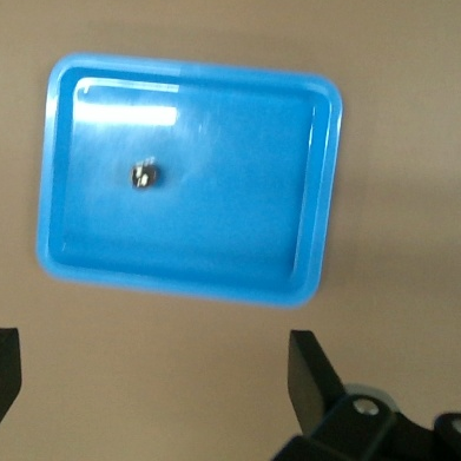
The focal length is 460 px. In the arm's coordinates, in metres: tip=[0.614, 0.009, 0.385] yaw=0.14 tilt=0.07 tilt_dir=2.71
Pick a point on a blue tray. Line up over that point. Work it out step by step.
Blue tray: at (188, 172)
Going straight down, the gripper lands at: (194, 218)
Offset right in the image: about -0.006 m
Offset up in the image: about 0.055 m
Image right, in the arm's axes = (cos(yaw), sin(yaw)) = (cos(0.14), sin(0.14)) = (0.990, 0.140)
Image up, in the arm's axes = (-sin(yaw), cos(yaw)) = (-0.140, 0.990)
Move = offset right * image right + offset up * image up = -0.006 * (0.990, 0.140) + 0.055 * (-0.140, 0.990) = (-0.014, 0.054) m
Goal = tip + move = (0.614, 0.009) + (-0.014, 0.054) = (0.600, 0.063) m
Distance to move = sqrt((-0.014)^2 + 0.054^2) = 0.056 m
Lined up already (within 0.02 m)? 0.056 >= 0.02, so no
